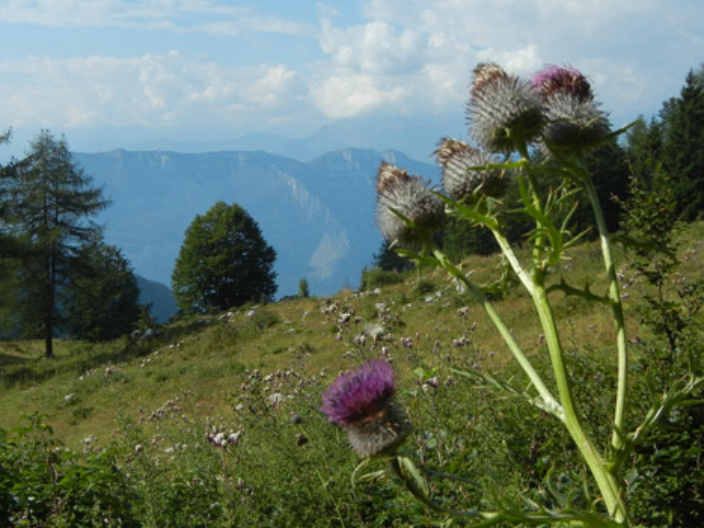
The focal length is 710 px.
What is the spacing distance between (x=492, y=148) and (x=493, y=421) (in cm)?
231

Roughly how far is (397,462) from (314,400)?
3.85 metres

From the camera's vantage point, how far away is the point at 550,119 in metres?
2.04

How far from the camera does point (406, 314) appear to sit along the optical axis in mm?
17089

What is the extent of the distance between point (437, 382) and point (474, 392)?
0.38m

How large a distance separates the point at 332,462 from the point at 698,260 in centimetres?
975

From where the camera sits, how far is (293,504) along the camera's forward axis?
4.13 m

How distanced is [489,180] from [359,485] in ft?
5.06

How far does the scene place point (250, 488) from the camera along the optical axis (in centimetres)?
441

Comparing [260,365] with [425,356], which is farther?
[260,365]

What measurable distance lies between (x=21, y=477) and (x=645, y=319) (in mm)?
4369

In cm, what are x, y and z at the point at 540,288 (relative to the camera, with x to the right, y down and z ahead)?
(37, 5, 147)

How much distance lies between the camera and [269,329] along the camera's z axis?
22.5 metres

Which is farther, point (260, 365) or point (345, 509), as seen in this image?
point (260, 365)

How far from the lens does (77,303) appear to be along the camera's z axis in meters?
47.1

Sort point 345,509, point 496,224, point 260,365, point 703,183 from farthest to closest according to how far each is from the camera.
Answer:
point 703,183, point 260,365, point 345,509, point 496,224

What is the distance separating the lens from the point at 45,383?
22544mm

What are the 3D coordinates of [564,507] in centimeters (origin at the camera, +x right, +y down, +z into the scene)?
(42, 48, 146)

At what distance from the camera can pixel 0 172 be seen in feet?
93.0

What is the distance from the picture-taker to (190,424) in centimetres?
633

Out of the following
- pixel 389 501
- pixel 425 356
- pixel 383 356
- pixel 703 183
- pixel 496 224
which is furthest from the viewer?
pixel 703 183

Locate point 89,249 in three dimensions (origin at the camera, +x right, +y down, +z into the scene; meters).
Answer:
(-13.05, -0.71, 34.58)

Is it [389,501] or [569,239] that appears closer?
[569,239]
